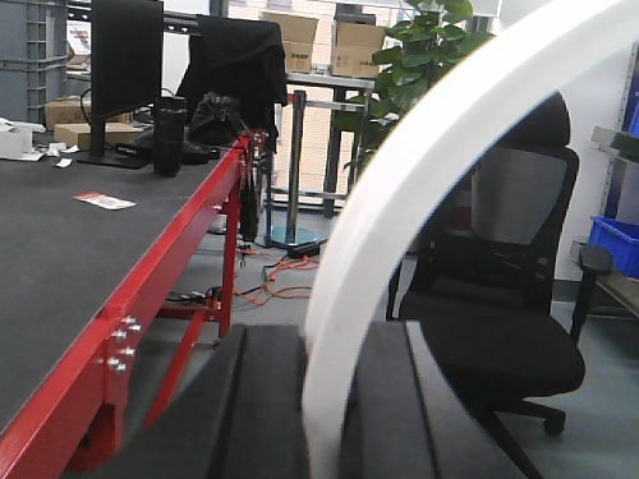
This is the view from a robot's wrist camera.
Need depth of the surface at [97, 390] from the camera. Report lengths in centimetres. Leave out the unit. 68
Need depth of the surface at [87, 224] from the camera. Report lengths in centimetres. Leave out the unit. 129
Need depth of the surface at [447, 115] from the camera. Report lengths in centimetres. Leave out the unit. 8
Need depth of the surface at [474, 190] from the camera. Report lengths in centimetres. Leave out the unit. 204
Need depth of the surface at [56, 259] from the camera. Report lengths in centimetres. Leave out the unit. 108
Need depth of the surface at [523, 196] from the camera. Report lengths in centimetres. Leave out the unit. 198
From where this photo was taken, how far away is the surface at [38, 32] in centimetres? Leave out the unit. 203
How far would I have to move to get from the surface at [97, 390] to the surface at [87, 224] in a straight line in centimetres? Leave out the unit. 67
